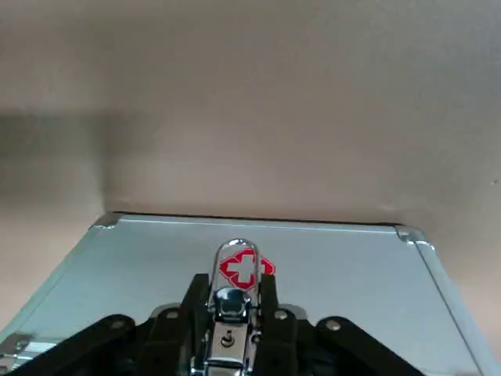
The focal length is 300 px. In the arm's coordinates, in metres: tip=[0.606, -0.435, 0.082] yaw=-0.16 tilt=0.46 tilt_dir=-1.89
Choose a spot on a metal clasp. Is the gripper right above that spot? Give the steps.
Metal clasp: pixel (230, 321)
Going straight down, the gripper lands at: (235, 290)
Gap right in the image ≈ -0.001 m
Gap up in the image ≈ -0.001 m
Image right, in the arm's axes = (cos(yaw), sin(yaw)) = (cos(-0.16), sin(-0.16)) = (0.987, -0.159)
Image up, in the arm's axes = (-sin(yaw), cos(yaw)) = (0.159, 0.987)
Move = gap right · image right + gap up · image up = -0.001 · (0.987, -0.159) + (-0.001) · (0.159, 0.987) = (-0.001, -0.001) m
New position = tip + move = (0.606, -0.435) + (-0.001, -0.001) = (0.605, -0.436) m
Length of the move = √((-0.001)² + (-0.001)²) = 0.001 m
Lined up (within 0.02 m)? 0.001 < 0.02, so yes
